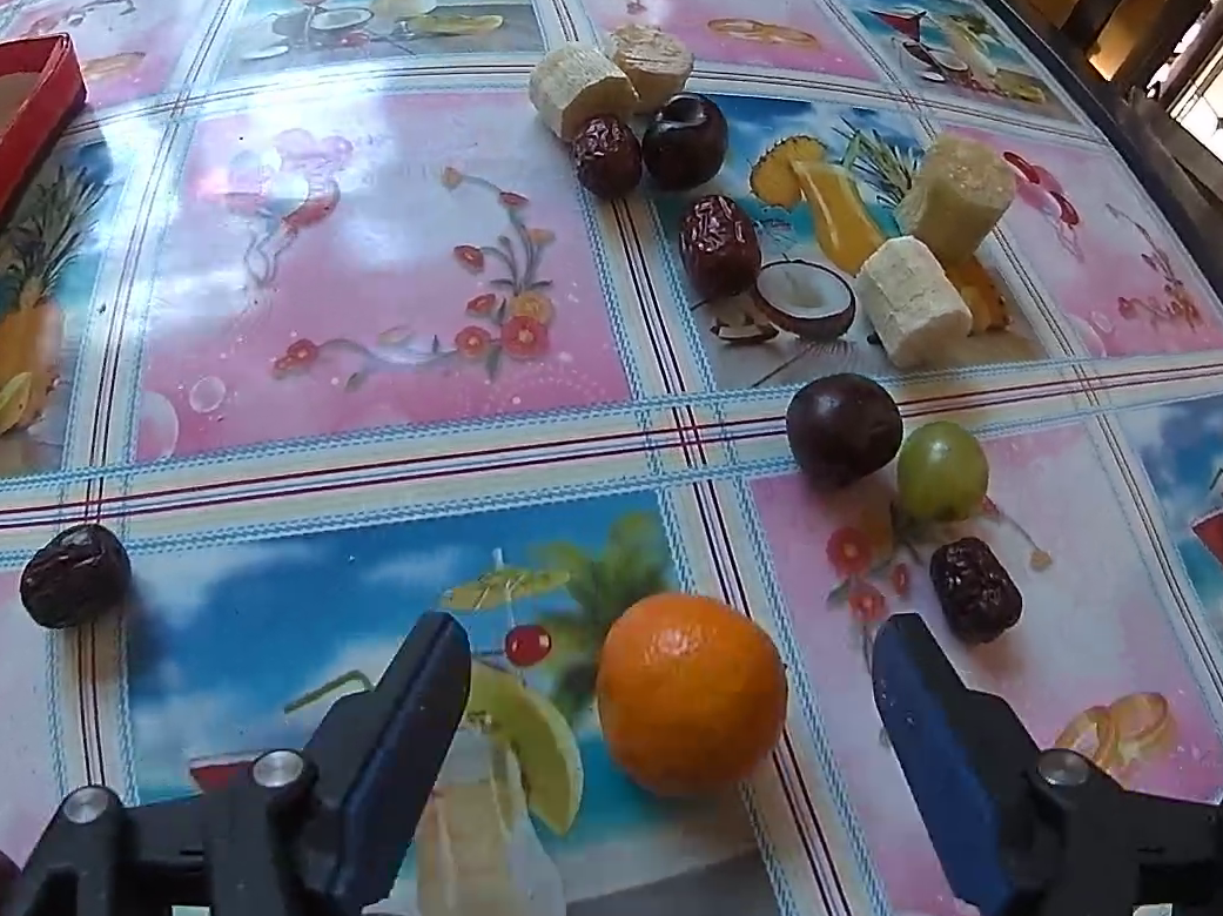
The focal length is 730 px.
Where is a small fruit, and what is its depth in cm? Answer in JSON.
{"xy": [943, 463], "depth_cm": 15.7}
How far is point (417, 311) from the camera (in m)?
0.164
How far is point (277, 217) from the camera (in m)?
0.168
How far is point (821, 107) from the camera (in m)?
0.249
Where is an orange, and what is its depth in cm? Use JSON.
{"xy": [694, 692], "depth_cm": 10.7}
